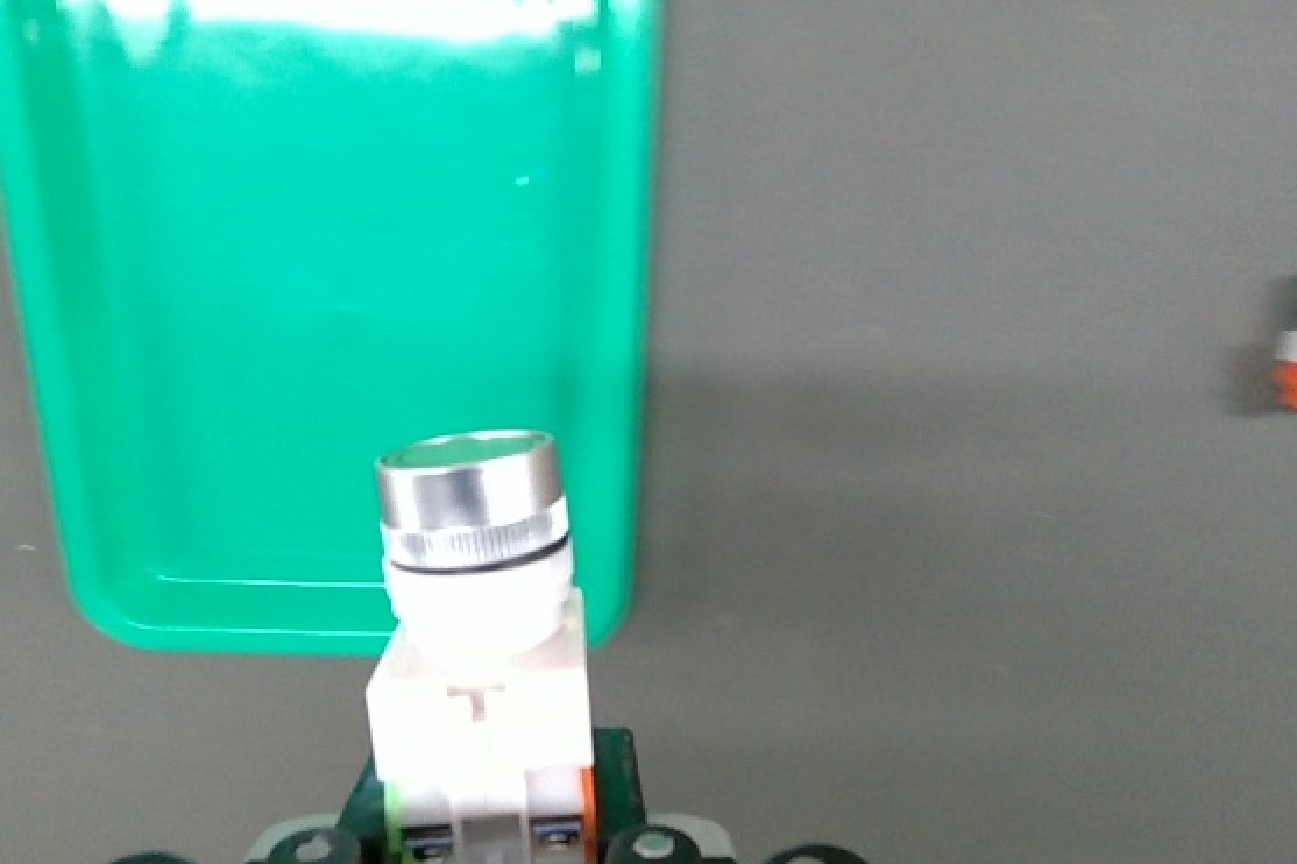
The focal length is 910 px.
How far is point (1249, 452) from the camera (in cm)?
43.2
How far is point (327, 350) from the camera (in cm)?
41.2
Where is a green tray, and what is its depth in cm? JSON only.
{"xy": [322, 154], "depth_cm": 38.5}
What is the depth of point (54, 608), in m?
0.46
